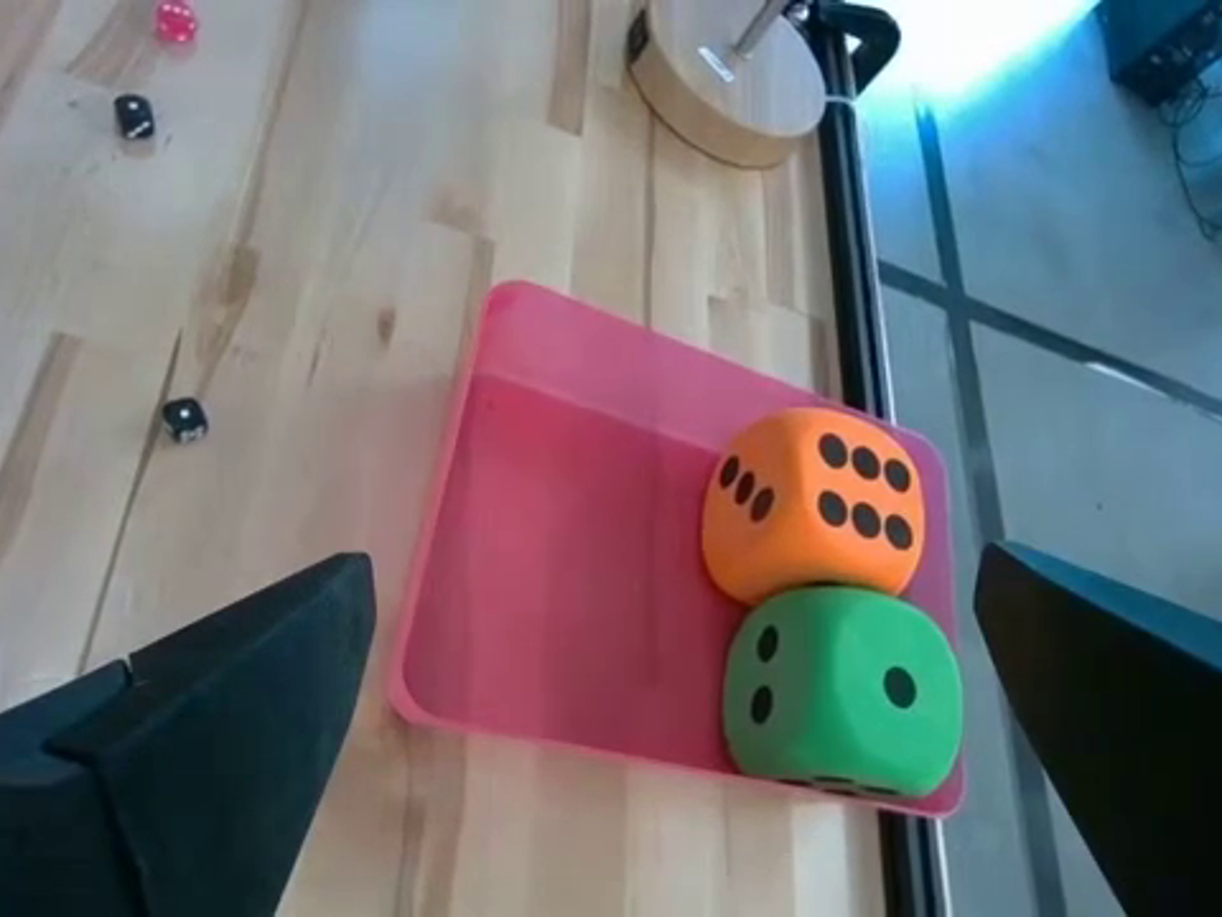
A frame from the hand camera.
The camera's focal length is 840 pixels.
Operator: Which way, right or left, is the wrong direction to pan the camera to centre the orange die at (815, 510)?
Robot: left
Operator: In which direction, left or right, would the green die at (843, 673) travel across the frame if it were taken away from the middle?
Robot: right
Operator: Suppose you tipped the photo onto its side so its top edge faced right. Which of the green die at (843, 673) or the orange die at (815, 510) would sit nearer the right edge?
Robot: the orange die
